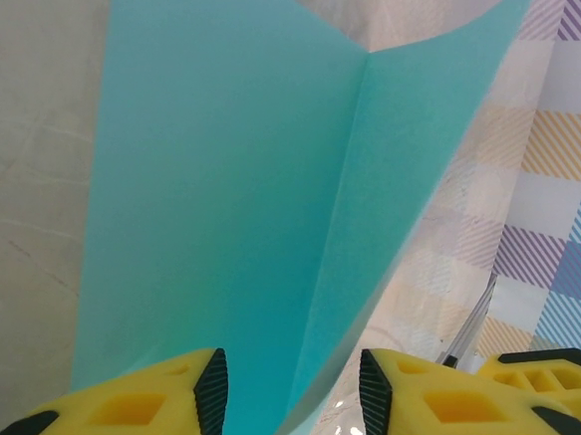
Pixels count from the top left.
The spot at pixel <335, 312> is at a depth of 0.159 m.
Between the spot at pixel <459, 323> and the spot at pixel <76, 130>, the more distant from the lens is the spot at pixel <459, 323>.
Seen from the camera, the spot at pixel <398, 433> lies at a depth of 0.065 m.
